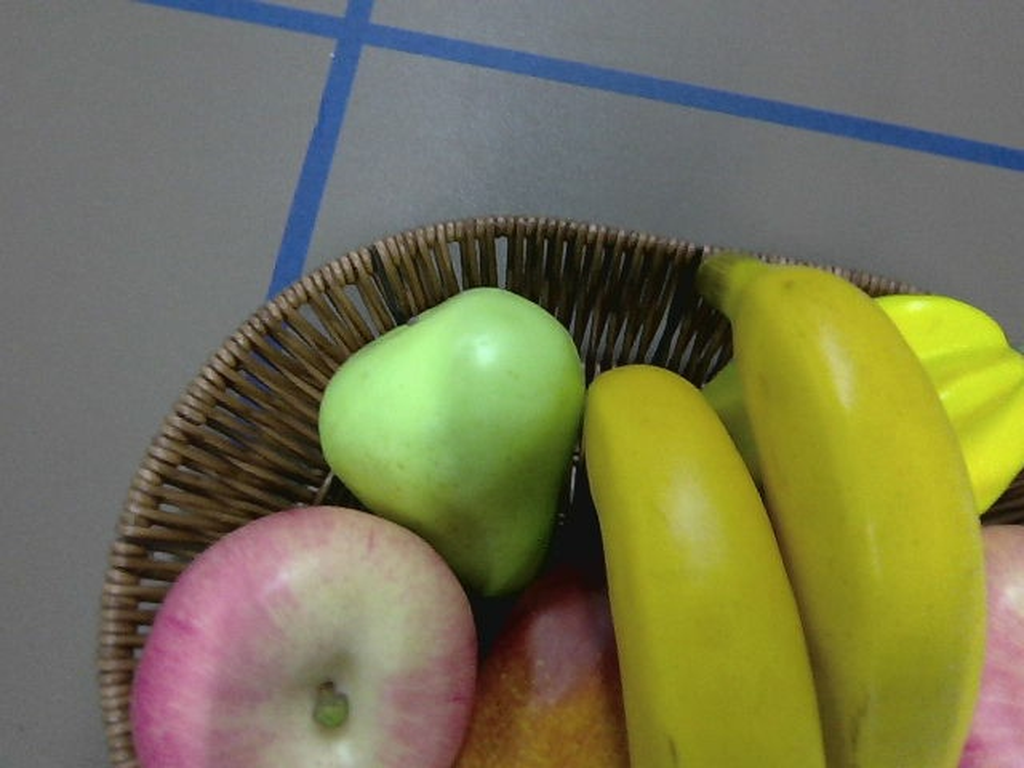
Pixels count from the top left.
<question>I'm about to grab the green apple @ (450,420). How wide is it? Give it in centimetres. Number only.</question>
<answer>6.4</answer>
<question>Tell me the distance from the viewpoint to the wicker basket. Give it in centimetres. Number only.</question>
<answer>22.3</answer>
